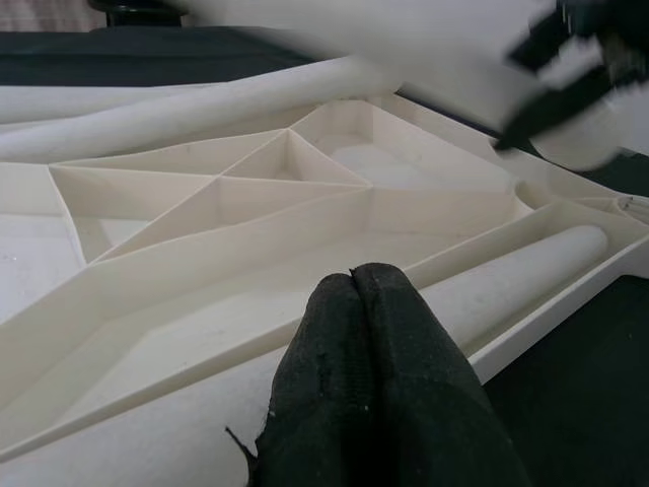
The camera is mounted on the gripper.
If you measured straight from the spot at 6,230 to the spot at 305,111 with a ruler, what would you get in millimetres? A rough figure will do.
235 mm
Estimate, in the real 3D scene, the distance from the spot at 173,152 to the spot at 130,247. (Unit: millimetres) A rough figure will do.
107 mm
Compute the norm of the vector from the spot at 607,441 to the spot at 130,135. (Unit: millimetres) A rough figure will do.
326 mm
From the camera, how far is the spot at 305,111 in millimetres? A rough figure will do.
363 mm
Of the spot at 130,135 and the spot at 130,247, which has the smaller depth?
the spot at 130,247
